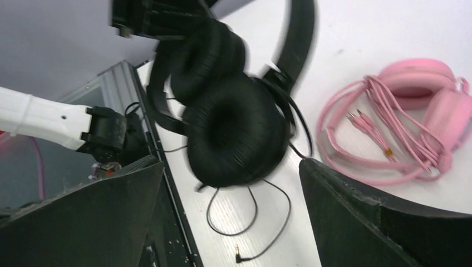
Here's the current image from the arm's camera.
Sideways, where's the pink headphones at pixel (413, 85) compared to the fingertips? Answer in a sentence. My estimate is 265 mm to the right.
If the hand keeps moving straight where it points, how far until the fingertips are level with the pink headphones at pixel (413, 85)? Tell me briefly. Roughly 195 mm ahead of the tips.
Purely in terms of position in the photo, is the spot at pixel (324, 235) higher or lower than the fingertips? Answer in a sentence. In the photo, the spot at pixel (324, 235) appears lower than the fingertips.
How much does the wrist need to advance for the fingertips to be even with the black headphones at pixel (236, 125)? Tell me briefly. About 13 mm along the axis.
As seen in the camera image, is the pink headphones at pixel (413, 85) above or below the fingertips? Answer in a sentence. In the camera image, the pink headphones at pixel (413, 85) is above the fingertips.
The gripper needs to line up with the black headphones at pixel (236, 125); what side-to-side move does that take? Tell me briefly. Close to 4 mm to the right.
